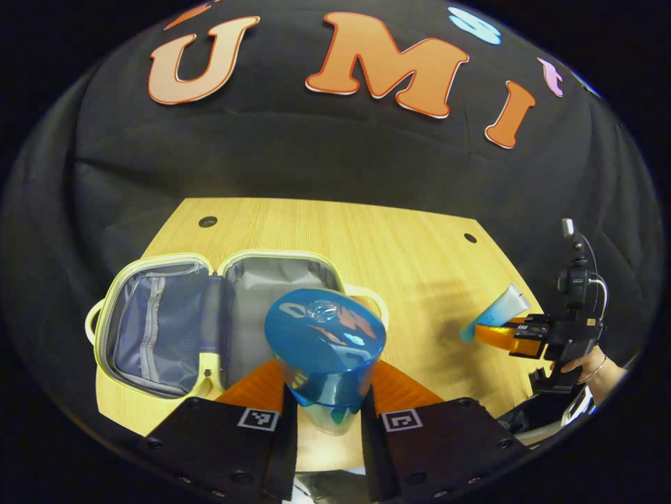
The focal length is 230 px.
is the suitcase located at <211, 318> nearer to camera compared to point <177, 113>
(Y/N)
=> Y
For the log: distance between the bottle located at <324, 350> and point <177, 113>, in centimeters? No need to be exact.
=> about 67 cm
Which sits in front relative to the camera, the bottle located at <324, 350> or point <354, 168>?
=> the bottle located at <324, 350>
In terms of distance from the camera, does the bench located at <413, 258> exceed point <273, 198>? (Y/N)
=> N
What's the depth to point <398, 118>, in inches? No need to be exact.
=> about 18 in
